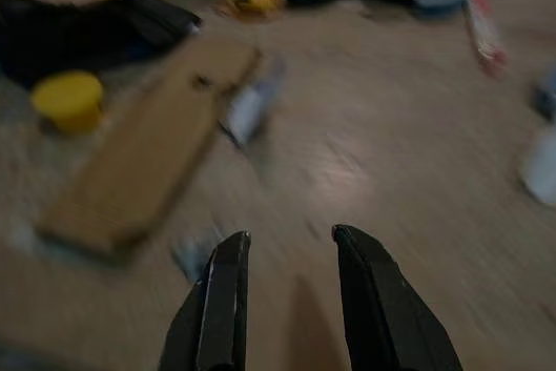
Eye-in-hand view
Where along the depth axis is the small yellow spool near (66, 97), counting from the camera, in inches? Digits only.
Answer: 8.0
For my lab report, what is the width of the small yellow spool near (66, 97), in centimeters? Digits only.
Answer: 3.0
